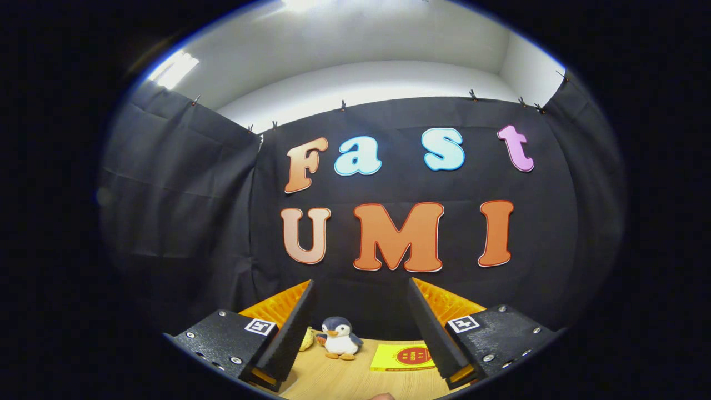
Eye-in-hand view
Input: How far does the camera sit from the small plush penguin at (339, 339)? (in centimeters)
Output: 43.4 cm
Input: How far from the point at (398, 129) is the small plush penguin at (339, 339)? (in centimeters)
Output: 100.1 cm
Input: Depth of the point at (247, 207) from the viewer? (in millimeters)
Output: 1017 mm
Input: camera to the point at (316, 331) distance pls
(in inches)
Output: 23.7 in
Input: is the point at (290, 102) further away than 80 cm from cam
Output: yes
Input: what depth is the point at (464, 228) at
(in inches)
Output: 23.6 in
